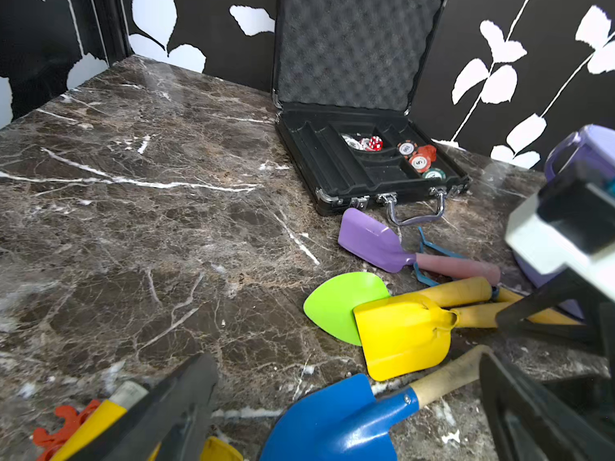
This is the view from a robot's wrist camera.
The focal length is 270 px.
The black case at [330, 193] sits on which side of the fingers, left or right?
left

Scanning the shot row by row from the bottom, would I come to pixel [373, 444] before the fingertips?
yes

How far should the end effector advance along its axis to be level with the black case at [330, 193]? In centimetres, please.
24.5

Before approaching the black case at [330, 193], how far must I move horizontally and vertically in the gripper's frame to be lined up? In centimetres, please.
1.9 to the left, then 4.5 down

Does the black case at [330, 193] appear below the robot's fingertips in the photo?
no

